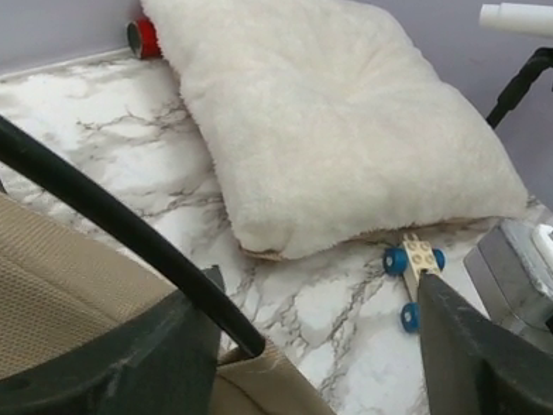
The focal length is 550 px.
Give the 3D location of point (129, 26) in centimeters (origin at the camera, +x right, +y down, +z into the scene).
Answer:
(-16.6, -20.7, 65.8)

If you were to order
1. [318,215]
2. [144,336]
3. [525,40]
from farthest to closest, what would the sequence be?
[525,40] → [318,215] → [144,336]

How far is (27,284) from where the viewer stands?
0.398ft

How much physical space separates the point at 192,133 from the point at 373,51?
9.25 inches

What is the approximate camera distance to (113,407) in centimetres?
7.7

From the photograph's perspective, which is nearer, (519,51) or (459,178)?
(459,178)

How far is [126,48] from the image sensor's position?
0.668 meters

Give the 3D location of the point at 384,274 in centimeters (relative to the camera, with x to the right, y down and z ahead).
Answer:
(11.2, 6.9, 56.2)

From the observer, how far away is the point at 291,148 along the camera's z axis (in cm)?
47.8

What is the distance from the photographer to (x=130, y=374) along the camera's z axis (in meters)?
0.086

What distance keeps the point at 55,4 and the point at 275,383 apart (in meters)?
0.547

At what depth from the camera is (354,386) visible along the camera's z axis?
0.473 m

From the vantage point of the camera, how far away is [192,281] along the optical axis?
115 millimetres

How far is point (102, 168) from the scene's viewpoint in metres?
0.548

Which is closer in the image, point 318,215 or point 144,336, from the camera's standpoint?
point 144,336

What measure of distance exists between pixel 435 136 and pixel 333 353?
0.761 ft

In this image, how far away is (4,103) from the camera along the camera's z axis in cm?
56.4

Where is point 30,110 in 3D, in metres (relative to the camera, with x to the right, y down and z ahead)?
(-0.237, -0.094, 0.569)

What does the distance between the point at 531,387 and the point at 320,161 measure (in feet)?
1.340

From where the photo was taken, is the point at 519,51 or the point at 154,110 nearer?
the point at 154,110

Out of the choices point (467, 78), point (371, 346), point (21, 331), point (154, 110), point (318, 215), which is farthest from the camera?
point (467, 78)

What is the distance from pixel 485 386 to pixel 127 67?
63.5 centimetres
